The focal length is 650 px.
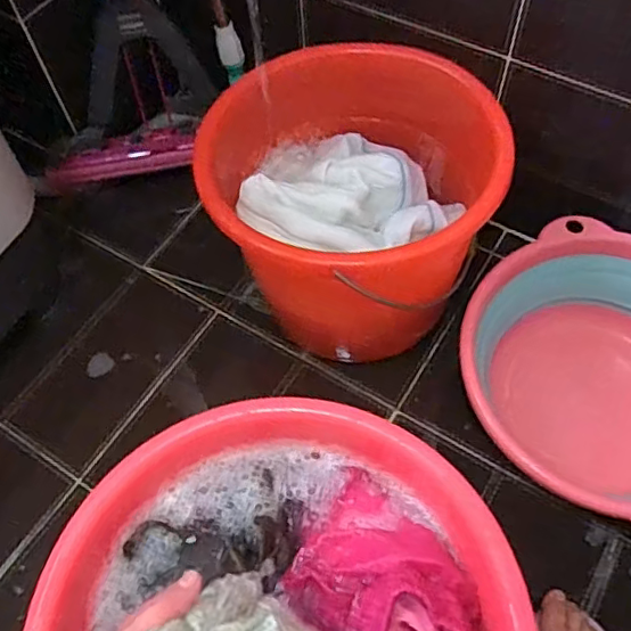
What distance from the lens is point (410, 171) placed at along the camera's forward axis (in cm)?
82.5

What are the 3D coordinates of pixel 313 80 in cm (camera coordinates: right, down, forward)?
(-0.2, -29.7, 81.7)

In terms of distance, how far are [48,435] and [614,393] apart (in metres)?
0.789

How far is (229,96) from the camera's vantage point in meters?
0.762

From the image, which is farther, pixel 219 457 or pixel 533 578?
pixel 533 578

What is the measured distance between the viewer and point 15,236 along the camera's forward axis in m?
0.808

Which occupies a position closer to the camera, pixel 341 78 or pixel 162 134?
pixel 341 78

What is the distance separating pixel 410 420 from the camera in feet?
2.840

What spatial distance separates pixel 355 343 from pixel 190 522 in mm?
418

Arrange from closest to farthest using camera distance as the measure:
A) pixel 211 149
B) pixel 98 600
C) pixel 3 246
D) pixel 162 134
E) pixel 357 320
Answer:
1. pixel 98 600
2. pixel 211 149
3. pixel 3 246
4. pixel 357 320
5. pixel 162 134

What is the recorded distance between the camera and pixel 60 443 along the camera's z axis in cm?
94.7

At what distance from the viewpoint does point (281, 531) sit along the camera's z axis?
1.789ft

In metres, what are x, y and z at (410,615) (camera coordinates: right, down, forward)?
(0.070, 0.220, 0.474)

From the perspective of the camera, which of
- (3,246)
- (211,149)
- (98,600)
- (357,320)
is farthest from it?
(357,320)

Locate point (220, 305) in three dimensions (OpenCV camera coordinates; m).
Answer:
(-0.142, -0.014, 0.967)

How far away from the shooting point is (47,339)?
37.13 inches

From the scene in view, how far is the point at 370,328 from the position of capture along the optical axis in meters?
0.903

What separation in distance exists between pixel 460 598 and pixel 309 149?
1.908 feet

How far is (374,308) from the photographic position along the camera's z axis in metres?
0.894

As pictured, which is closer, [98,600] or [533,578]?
[98,600]

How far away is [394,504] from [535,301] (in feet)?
1.436

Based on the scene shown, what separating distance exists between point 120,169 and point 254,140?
1.015 feet

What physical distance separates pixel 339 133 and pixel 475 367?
1.186 feet
